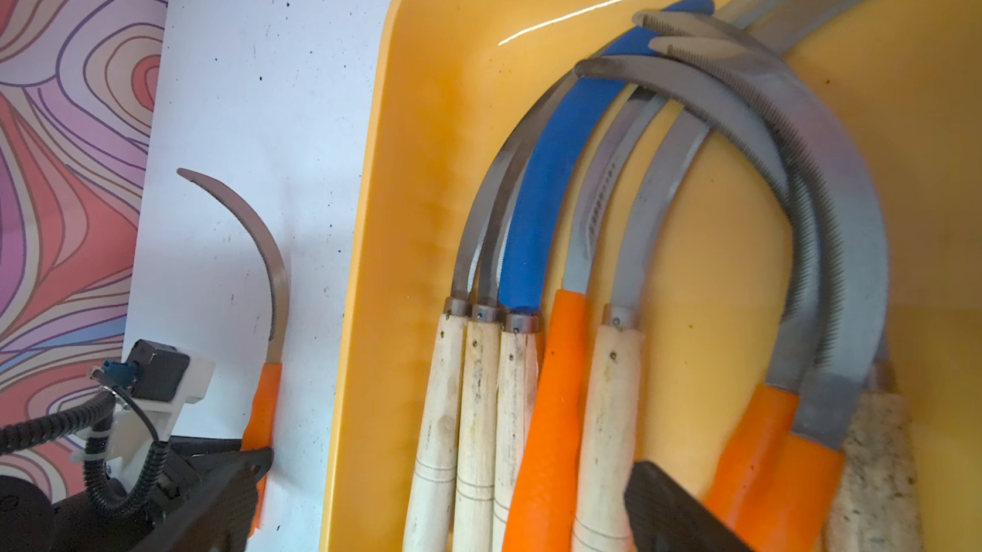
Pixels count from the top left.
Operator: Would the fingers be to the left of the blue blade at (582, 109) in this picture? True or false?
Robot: True.
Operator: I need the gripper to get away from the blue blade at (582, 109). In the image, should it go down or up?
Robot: Down.
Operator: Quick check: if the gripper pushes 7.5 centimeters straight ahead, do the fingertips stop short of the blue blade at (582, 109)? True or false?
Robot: True.
